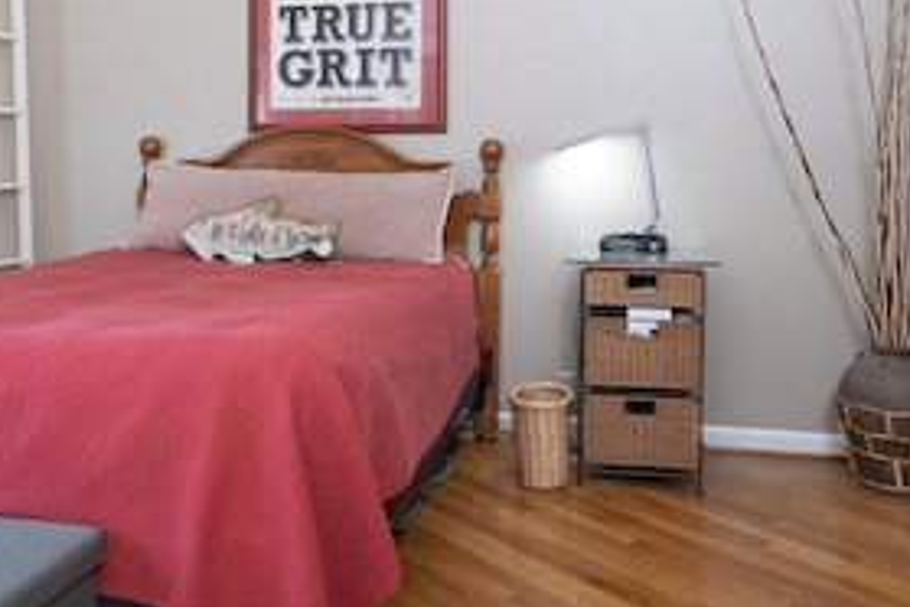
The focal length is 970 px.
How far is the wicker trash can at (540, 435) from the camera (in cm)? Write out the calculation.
Edges: (540, 381), (540, 491)
True span ≈ 35.5 cm
Apparent span = 491 − 381 = 110 px
Distance from the camera = focal length × true span / apparent span = 970 × 35.5 / 110 = 313.0 cm
